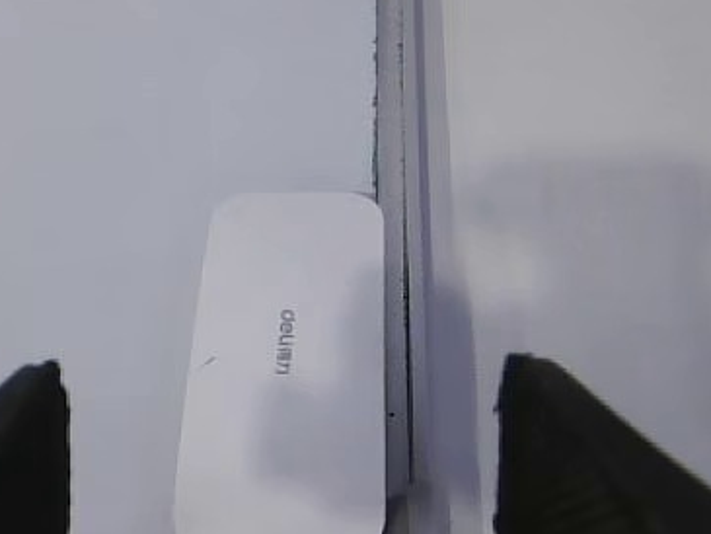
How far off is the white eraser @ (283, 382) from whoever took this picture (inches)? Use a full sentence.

The distance between the lens and the white eraser @ (283, 382) is 12 inches.

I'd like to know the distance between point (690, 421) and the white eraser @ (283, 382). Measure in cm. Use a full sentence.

A straight line from point (690, 421) to the white eraser @ (283, 382) would be 14 centimetres long.

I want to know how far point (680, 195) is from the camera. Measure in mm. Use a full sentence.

From the viewpoint of this photo, point (680, 195) is 389 millimetres away.

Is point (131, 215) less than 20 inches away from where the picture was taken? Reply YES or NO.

YES

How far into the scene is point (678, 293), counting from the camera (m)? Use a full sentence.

The distance from the camera to point (678, 293) is 0.37 metres.

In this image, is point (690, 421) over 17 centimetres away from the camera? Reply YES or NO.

YES

